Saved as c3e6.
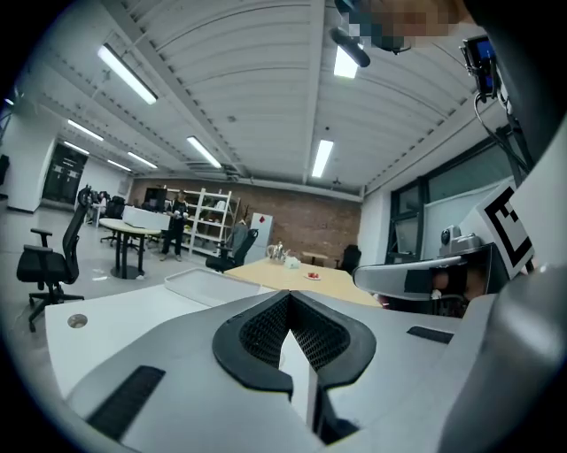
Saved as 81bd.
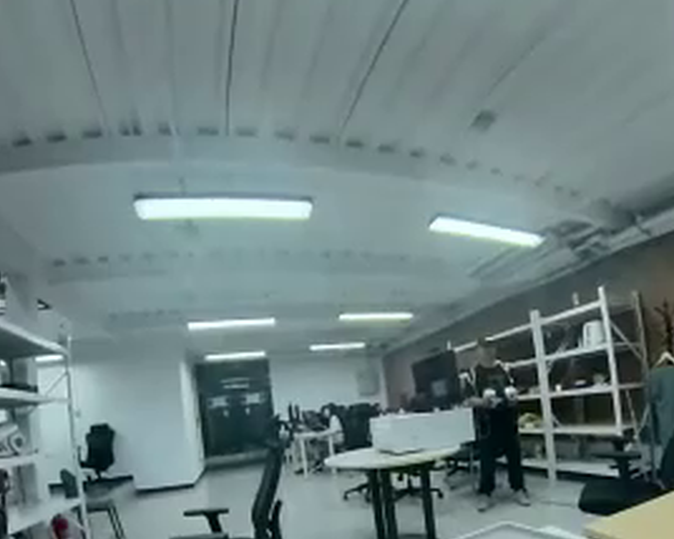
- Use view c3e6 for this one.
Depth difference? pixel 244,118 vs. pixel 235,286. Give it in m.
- roughly 1.29 m
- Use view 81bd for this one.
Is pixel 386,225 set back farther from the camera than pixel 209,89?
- yep
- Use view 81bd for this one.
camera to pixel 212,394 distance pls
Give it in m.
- roughly 6.07 m
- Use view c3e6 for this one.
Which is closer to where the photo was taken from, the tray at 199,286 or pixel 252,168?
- the tray at 199,286
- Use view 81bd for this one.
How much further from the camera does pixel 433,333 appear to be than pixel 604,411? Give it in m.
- roughly 2.91 m
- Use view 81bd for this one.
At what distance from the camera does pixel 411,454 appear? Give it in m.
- roughly 2.20 m
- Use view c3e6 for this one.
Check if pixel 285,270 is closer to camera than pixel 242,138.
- yep
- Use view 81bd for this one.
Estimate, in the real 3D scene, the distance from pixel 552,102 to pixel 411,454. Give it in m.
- roughly 2.48 m
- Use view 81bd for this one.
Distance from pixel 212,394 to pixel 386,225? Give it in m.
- roughly 4.15 m
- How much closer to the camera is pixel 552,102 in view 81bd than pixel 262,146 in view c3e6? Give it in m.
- 0.40 m
